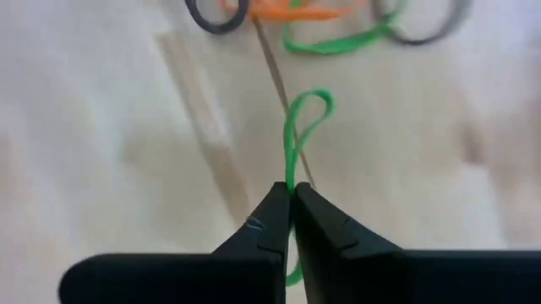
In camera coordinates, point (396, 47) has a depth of 138 mm.
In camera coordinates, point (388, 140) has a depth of 146 mm.
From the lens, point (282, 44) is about 136 mm away.
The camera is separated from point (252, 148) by 144 mm.
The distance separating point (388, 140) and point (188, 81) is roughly 108 mm.
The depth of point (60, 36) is 132 mm.
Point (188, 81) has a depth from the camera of 137 mm.
